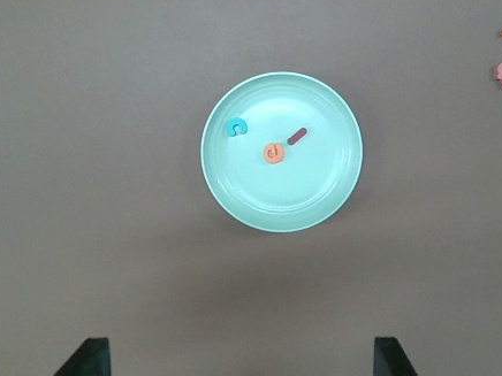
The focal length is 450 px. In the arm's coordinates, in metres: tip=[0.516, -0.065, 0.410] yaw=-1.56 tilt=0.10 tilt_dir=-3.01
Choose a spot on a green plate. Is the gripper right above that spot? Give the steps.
Green plate: pixel (245, 204)
Spot straight below the gripper: (259, 168)
Offset right in the picture ≈ -0.019 m
Offset up in the picture ≈ -0.045 m
Picture right, in the arm's axes = (cos(yaw), sin(yaw)) = (cos(-1.56), sin(-1.56)) = (0.011, -1.000)
Picture up, in the arm's axes = (-sin(yaw), cos(yaw)) = (1.000, 0.011)
Move = offset right * picture right + offset up * picture up = -0.019 * (0.011, -1.000) + (-0.045) * (1.000, 0.011) = (-0.045, 0.019) m
Goal = tip + move = (0.516, -0.065) + (-0.045, 0.019) = (0.471, -0.046) m
Length of the move = sqrt((-0.045)^2 + 0.019^2) = 0.049 m
Lined up (within 0.02 m)? 0.049 >= 0.02, so no
